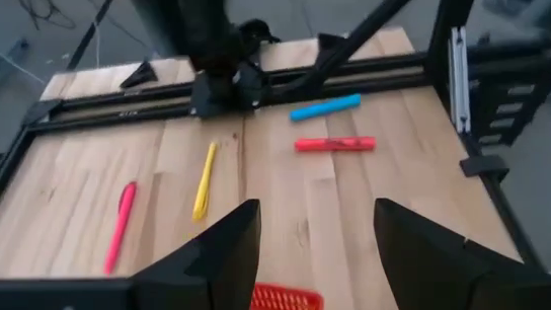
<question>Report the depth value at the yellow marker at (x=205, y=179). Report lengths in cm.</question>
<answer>Roughly 49.2 cm from the viewpoint.</answer>
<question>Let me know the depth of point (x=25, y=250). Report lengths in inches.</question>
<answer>The camera is 18.5 in from point (x=25, y=250).</answer>
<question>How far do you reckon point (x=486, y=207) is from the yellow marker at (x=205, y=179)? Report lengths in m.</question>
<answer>0.387 m or so.</answer>
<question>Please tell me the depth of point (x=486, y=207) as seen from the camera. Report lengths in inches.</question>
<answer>Looks like 16.0 in.</answer>
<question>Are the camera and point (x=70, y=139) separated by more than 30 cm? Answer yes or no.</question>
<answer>yes</answer>
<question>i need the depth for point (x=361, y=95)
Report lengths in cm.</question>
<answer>It's roughly 56.3 cm from the lens.</answer>
